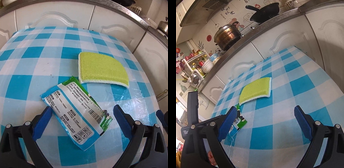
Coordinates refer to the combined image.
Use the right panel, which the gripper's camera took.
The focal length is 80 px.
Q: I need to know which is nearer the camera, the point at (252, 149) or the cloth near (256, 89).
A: The point at (252, 149)
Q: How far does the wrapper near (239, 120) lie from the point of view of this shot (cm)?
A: 19.8 centimeters
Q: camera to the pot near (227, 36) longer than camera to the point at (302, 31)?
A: Yes
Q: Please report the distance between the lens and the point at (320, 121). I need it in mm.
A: 94 millimeters
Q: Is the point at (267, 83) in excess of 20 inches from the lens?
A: No
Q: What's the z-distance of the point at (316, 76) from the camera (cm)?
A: 16.6 centimeters
